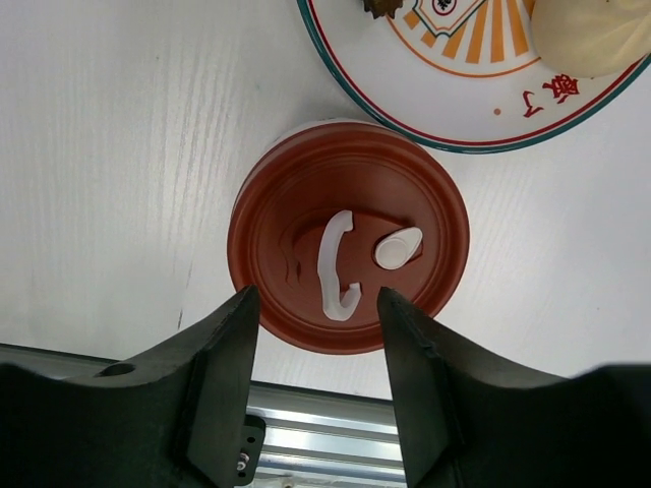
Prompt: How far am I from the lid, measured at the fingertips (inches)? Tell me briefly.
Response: 2.2 inches, roughly.

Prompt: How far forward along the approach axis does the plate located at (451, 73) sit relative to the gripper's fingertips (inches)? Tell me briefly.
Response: Roughly 4.9 inches ahead of the tips.

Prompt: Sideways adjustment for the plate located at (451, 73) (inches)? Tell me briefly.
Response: Best guess: 2.6 inches right.

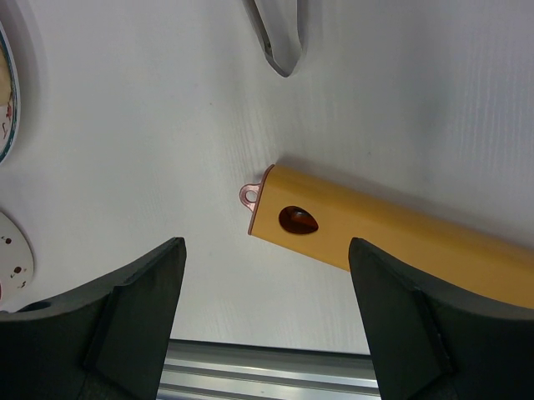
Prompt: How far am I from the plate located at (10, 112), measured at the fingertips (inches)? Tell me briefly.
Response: 10.0 inches, roughly.

